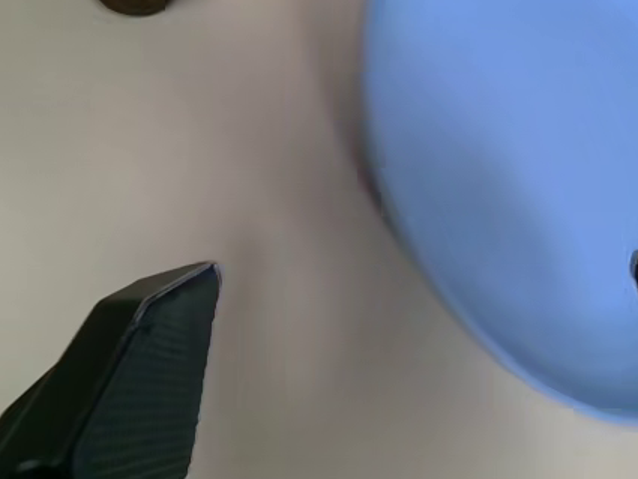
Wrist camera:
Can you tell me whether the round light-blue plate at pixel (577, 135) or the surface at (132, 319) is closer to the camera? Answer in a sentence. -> It's the surface at (132, 319).
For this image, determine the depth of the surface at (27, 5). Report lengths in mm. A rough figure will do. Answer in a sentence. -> It's 154 mm away.
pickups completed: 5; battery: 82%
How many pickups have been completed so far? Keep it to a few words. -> 5 pickups
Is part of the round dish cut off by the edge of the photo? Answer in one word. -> Yes
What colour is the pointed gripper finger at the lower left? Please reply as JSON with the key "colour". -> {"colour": "black"}
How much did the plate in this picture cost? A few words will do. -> Can't tell from the photo.
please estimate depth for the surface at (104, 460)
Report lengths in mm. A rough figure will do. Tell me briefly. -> Estimated at 64 mm.
